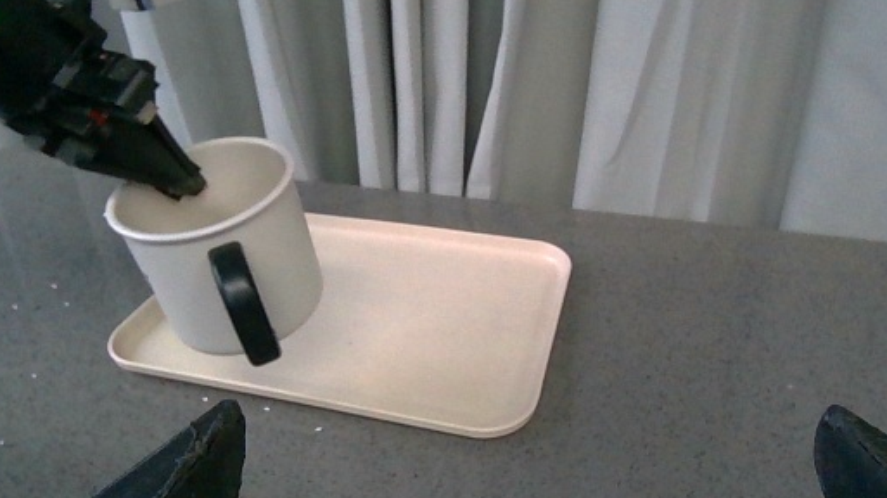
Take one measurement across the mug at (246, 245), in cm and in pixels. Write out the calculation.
True span ≈ 9.0 cm
Edges: (157, 294), (303, 216)
Apparent span = √((303 − 157)² + (294 − 216)²) = 166 px
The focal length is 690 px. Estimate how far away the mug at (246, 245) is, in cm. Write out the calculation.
Distance = focal length × true span ÷ apparent span = 690 × 9.0 ÷ 166 = 37.4 cm
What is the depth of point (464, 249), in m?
0.609
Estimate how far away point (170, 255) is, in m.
0.349
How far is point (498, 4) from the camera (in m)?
0.581
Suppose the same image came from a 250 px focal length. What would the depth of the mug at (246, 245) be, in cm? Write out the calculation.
Distance = focal length × true span ÷ apparent span = 250 × 9.0 ÷ 166 = 13.6 cm
